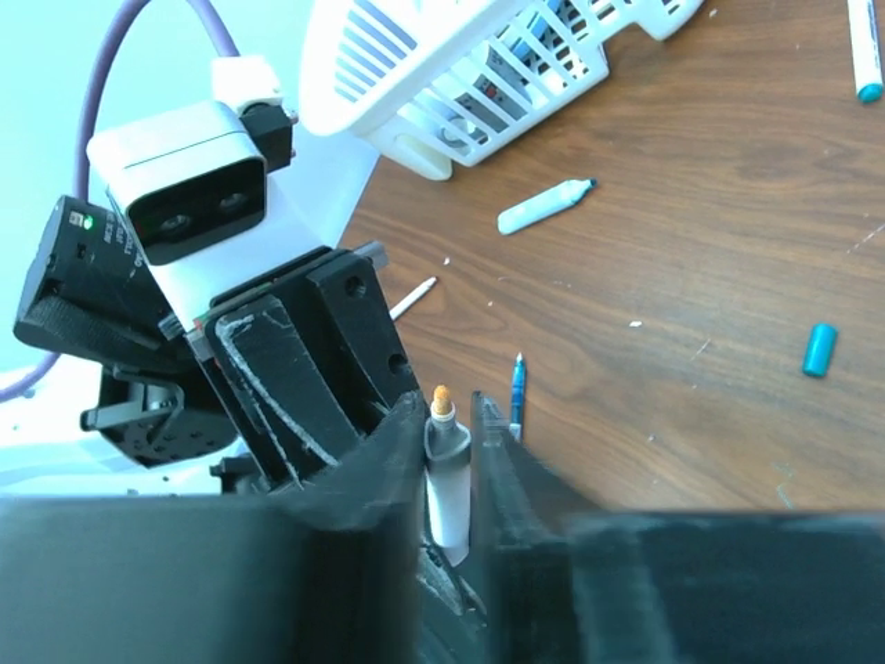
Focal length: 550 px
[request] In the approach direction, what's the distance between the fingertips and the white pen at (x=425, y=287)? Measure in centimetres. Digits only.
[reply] 33.8
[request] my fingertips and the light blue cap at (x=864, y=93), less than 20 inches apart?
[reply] Yes
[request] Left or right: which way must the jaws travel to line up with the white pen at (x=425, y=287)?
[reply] left
